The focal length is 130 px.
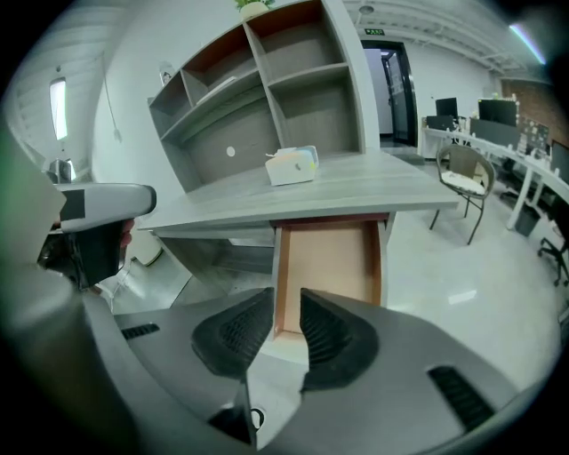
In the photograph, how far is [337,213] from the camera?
0.502ft

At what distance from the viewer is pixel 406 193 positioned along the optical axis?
0.430 ft

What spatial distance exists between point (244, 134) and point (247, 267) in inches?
25.29

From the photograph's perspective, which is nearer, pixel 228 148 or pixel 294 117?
pixel 294 117

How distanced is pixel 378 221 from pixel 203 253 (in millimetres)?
853

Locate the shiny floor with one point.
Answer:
(444, 293)

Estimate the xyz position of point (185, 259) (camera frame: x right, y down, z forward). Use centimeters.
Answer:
(-55.0, 18.3, 62.6)

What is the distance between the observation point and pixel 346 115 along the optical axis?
1.210ft

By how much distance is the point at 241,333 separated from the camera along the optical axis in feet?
0.228

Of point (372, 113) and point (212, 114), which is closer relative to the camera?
point (372, 113)

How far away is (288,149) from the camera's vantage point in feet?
0.876

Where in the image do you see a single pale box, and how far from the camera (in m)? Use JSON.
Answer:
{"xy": [291, 166], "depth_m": 0.230}

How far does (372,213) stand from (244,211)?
19.6cm

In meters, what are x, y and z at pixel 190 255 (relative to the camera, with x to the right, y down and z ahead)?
(-0.534, 0.168, 0.655)

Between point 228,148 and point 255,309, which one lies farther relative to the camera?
point 228,148

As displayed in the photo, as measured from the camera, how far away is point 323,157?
40.3cm

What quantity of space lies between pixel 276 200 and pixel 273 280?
138 millimetres

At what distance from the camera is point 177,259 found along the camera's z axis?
23.05 inches

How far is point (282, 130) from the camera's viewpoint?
379 millimetres
